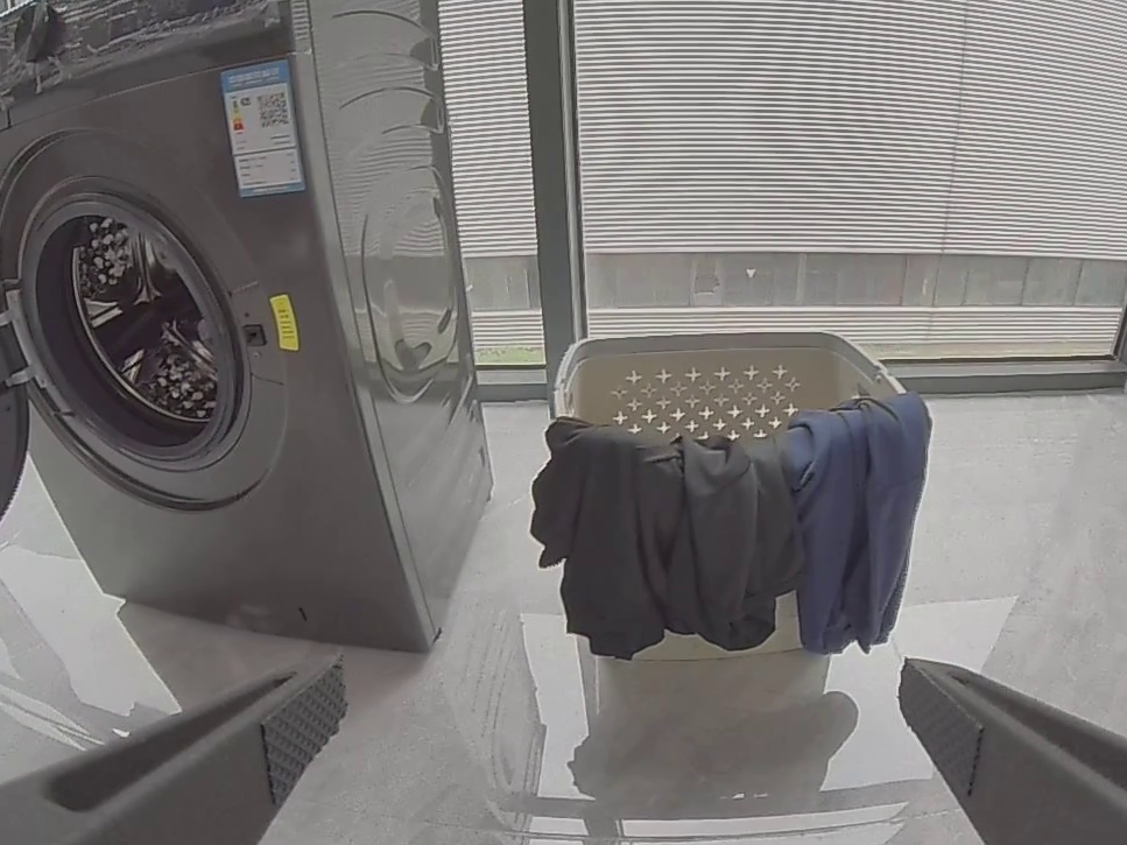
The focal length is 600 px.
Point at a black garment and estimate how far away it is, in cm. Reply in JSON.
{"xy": [678, 539], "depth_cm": 56.2}
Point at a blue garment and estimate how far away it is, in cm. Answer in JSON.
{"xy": [857, 457], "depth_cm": 55.0}
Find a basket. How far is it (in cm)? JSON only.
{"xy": [748, 382], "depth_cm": 81.2}
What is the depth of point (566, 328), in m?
1.207
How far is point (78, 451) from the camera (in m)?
0.632
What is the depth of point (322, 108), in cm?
46.8
